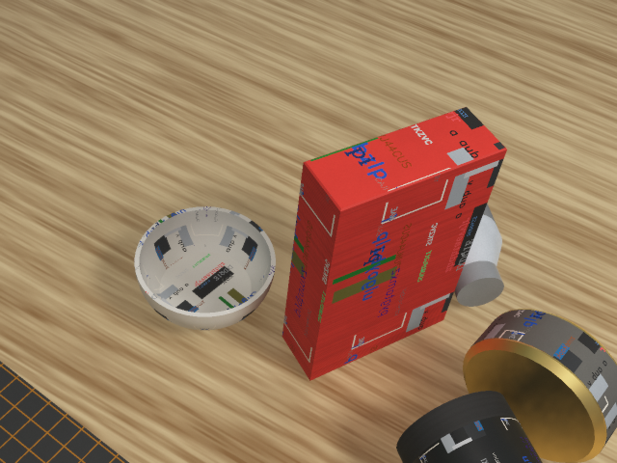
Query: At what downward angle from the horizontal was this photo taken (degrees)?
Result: About 49°.
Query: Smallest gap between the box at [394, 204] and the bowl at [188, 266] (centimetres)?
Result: About 1.5 centimetres.
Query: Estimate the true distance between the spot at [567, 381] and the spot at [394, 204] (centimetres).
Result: About 12.5 centimetres.
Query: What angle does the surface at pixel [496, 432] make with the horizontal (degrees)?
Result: About 10°.
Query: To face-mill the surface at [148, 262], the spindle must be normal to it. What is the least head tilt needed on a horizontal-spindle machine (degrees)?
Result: About 21°.
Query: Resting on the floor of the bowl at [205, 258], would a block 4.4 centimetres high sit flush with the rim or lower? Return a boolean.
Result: False
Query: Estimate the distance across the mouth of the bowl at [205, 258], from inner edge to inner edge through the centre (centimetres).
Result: About 7.8 centimetres.
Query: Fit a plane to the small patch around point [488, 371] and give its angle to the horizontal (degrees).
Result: About 90°.
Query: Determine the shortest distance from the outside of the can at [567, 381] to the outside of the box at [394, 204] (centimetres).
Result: About 3.5 centimetres.
